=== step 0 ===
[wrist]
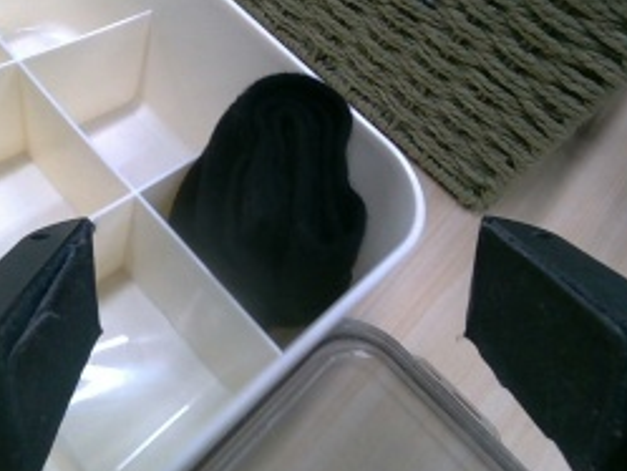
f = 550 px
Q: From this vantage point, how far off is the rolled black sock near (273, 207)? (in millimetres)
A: Roughly 144 mm.
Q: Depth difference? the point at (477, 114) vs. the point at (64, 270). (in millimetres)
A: Roughly 171 mm.
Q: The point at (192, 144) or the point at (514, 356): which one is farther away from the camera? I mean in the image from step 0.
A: The point at (192, 144).
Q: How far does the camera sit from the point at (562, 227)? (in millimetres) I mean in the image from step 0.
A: Roughly 300 mm.
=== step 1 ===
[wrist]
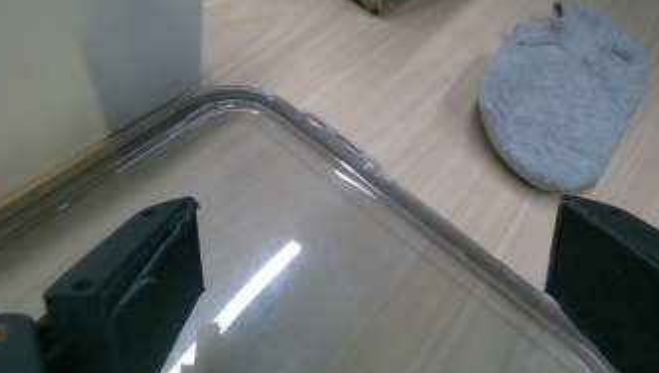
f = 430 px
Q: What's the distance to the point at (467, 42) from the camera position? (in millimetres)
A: Roughly 241 mm.
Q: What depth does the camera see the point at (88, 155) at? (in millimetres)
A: Roughly 153 mm.
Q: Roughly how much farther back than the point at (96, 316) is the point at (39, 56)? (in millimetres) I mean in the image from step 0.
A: Roughly 78 mm.
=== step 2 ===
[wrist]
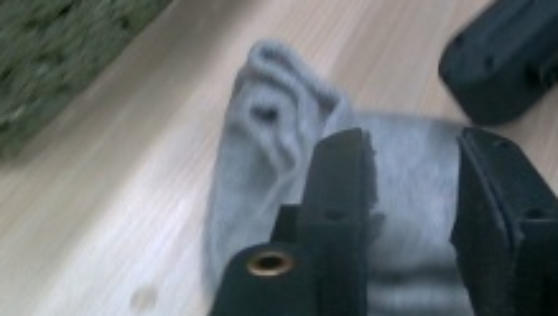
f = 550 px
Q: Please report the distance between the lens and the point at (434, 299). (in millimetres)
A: Roughly 131 mm.
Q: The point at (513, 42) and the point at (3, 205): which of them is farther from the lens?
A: The point at (3, 205).
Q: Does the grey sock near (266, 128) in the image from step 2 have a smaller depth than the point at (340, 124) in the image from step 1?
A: Yes.
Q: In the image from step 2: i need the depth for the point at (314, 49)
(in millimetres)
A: Roughly 197 mm.
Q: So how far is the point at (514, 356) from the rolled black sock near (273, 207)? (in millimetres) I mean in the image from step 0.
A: Roughly 72 mm.
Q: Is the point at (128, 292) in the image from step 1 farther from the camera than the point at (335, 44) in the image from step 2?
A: No.
